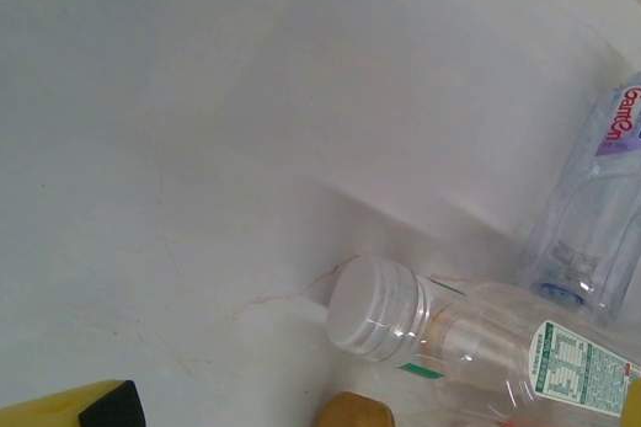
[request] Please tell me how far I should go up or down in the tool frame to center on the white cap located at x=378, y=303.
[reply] 0.032 metres down.
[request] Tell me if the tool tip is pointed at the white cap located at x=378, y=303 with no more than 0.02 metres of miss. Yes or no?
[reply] No.
